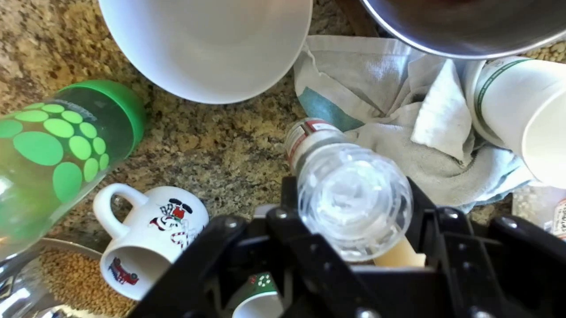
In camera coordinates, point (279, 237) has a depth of 4.2 inches.
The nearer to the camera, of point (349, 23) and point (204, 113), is point (349, 23).
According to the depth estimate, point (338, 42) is 12.7 inches from the camera.
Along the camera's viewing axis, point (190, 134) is 15.2 inches out.
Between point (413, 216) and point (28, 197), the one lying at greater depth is point (28, 197).
